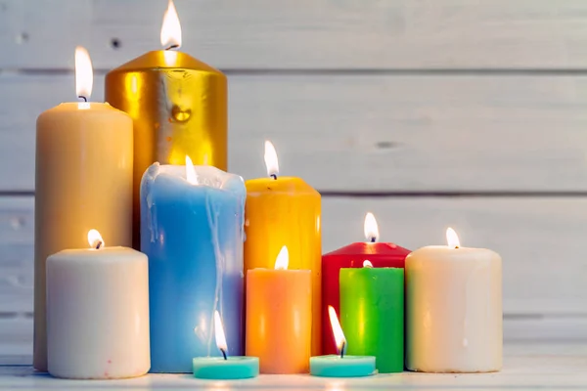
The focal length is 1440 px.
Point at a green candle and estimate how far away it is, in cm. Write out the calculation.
Pixel: (374, 314)
Edge pixels: (365, 261), (385, 372)
Size in pixels = sqrt((385 - 365)**2 + (372 - 261)**2) = 113 px
Physical size ~ 7.5 cm
Distance from the camera = focal length * physical size / size in pixels = 1440 * 7.5 / 113 = 95.6 cm
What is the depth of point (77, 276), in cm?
90.7
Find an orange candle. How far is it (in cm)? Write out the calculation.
Pixel: (284, 228)
Edge pixels: (266, 142), (319, 353)
Size in pixels = sqrt((319 - 266)**2 + (353 - 142)**2) = 218 px
Physical size ~ 14.9 cm
Distance from the camera = focal length * physical size / size in pixels = 1440 * 14.9 / 218 = 98.4 cm
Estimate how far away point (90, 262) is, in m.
0.91
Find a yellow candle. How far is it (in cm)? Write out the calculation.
Pixel: (80, 183)
Edge pixels: (45, 368), (86, 54)
Size in pixels = sqrt((86 - 45)**2 + (368 - 54)**2) = 317 px
Physical size ~ 21.2 cm
Distance from the camera = focal length * physical size / size in pixels = 1440 * 21.2 / 317 = 96.3 cm
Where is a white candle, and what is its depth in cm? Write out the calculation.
Pixel: (98, 312)
Edge pixels: (94, 230), (98, 378)
Size in pixels = sqrt((98 - 94)**2 + (378 - 230)**2) = 148 px
Physical size ~ 9.4 cm
Distance from the camera = focal length * physical size / size in pixels = 1440 * 9.4 / 148 = 91.5 cm
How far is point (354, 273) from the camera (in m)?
0.96
